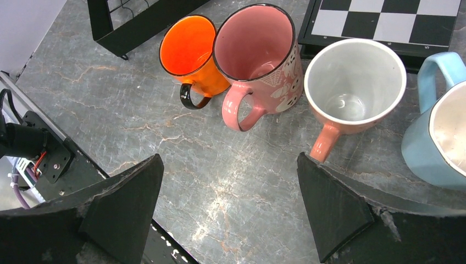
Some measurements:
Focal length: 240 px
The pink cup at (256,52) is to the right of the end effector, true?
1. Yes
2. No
1

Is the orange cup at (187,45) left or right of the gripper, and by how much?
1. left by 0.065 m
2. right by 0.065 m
1

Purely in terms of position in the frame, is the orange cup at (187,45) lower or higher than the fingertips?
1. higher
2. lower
1

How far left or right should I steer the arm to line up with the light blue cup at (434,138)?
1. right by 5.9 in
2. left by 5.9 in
1

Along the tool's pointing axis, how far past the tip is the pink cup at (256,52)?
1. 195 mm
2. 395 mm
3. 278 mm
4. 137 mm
1

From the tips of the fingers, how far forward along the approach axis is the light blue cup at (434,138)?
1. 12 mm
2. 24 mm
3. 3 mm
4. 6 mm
2

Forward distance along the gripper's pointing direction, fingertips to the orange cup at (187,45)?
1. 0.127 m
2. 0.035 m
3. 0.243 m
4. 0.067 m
3

